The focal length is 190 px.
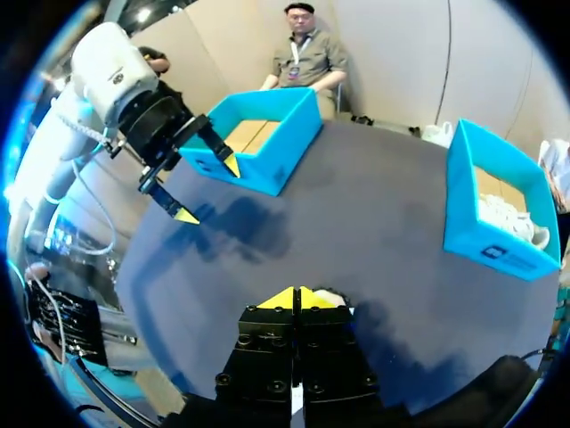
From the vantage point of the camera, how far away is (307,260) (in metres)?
0.376

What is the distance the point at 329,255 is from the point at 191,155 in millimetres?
474

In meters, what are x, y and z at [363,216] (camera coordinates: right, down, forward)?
(0.142, -0.007, 0.388)

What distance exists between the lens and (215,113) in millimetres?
571

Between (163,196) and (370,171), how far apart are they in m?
0.437

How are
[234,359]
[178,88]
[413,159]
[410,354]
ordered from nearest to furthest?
1. [234,359]
2. [410,354]
3. [413,159]
4. [178,88]

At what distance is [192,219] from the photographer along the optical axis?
235 millimetres

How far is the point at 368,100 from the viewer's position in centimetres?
132.5

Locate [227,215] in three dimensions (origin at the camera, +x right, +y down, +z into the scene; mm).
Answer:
(-190, -11, 483)

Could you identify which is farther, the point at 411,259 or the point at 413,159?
the point at 413,159

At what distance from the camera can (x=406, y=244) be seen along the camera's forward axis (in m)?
0.336

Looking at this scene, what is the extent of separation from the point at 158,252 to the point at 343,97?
1.765 metres

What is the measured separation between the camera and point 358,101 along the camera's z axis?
1382 millimetres

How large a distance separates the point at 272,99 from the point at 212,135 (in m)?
0.419

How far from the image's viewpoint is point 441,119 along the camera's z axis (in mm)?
1083

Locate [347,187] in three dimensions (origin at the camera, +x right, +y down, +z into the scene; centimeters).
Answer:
(11.8, -7.5, 42.9)

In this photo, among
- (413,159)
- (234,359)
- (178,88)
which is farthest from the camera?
(178,88)

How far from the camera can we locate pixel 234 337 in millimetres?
334

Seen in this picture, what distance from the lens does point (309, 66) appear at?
3.082 feet

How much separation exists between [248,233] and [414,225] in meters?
0.380

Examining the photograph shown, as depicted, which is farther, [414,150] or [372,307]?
[414,150]

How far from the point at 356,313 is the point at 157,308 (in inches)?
22.11

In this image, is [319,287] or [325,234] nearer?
[319,287]
